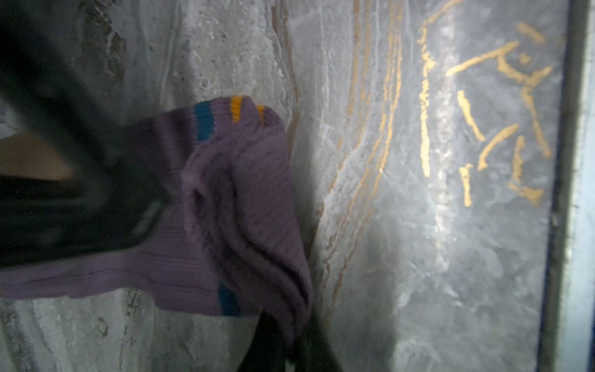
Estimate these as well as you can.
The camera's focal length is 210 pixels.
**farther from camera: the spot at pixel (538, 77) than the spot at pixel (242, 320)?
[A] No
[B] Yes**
A

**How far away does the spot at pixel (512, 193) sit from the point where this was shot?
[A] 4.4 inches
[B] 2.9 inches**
B

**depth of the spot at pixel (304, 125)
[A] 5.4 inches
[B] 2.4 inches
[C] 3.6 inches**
C

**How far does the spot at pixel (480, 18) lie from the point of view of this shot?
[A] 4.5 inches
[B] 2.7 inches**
B

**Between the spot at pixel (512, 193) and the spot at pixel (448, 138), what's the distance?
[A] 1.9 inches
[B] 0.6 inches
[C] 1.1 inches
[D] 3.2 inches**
C

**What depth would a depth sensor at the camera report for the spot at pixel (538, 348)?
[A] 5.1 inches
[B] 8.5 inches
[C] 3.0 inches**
C

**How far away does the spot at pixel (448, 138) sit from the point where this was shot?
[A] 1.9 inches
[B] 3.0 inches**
B

